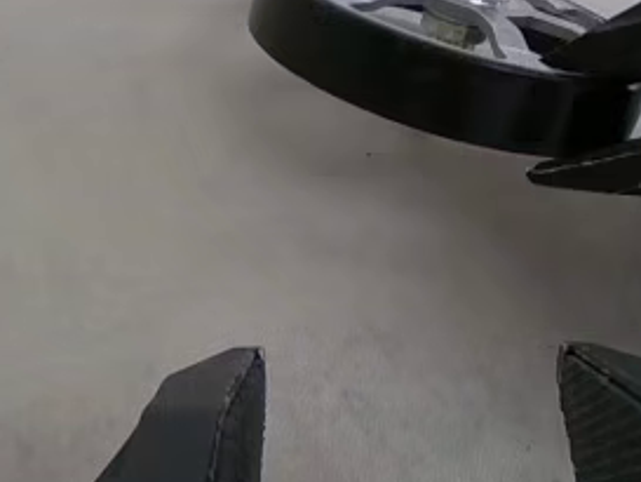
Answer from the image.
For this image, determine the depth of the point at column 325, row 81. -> about 15.4 centimeters
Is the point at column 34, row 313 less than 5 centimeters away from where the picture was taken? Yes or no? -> no
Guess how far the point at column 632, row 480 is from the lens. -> about 8.4 centimeters
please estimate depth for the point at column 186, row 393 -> about 9.7 centimeters
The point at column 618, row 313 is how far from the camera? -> about 15.1 centimeters
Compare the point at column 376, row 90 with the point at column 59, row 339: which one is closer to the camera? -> the point at column 59, row 339
